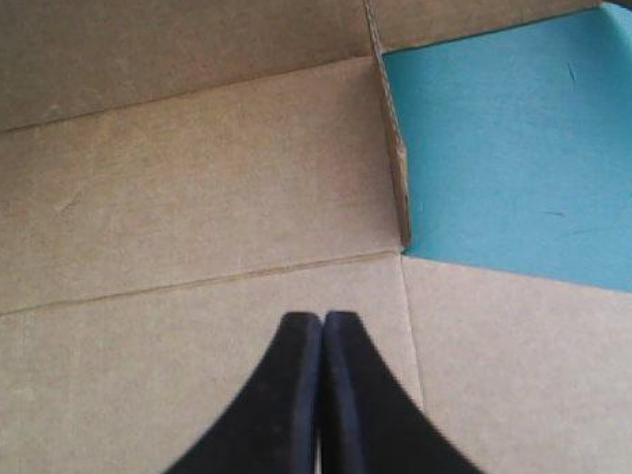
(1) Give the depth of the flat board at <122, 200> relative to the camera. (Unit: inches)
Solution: Close to 13.3 in.
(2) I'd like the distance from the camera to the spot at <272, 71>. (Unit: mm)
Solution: 334 mm or so.
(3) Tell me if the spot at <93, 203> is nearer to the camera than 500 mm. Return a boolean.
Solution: true
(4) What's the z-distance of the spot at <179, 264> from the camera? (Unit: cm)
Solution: Looks like 32.1 cm.
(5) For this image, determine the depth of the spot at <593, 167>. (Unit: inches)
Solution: Approximately 11.2 in.
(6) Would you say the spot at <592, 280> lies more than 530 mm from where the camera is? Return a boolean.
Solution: false
